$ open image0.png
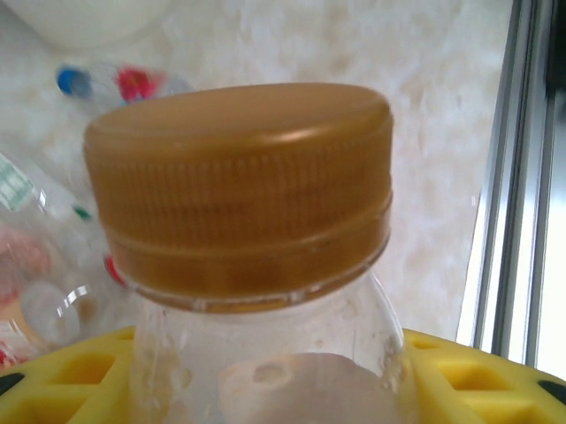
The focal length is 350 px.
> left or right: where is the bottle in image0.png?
Left.
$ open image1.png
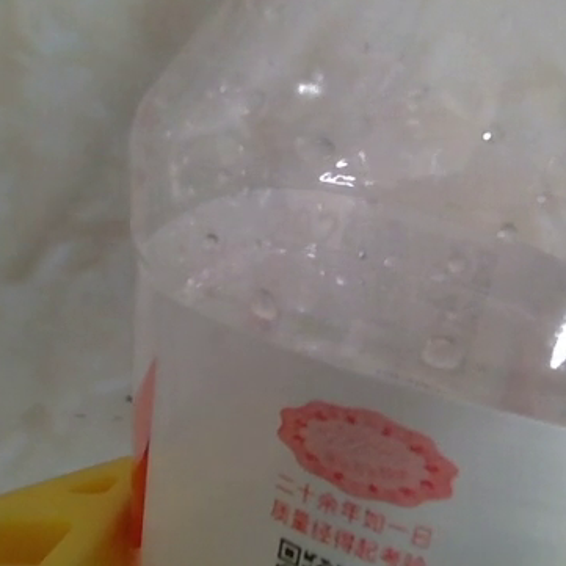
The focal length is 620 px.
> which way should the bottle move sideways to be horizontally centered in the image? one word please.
Left.
